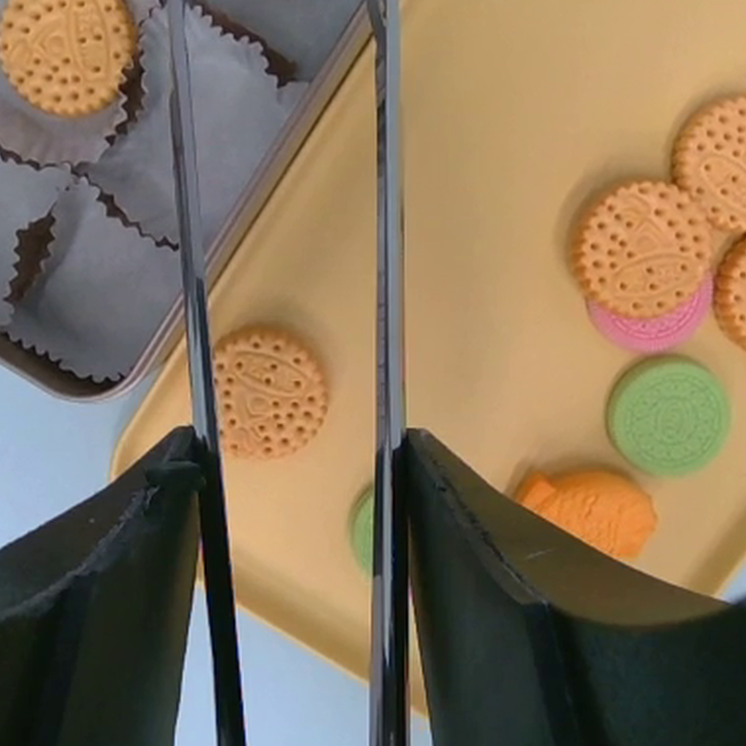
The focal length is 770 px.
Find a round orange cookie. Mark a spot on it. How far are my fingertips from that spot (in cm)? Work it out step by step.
Where the fingertips would meet: pixel (300, 442), depth ≈ 14.9 cm
Round orange cookie: pixel (644, 240), depth ≈ 26.3 cm
Forward = object depth - fingertip depth = 26.3 - 14.9 = 11.4 cm
Right of the fingertips ≈ 11.7 cm
Down from the fingertips ≈ -5.6 cm
Total distance = √(forward² + right² + down²) = √(11.4² + 11.7² + (-5.6)²) = 17.3 cm
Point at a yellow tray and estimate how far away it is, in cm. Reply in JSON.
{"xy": [580, 10], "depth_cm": 26.9}
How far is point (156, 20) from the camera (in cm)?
25.3
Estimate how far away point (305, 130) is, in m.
0.249
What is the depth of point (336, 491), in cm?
29.3
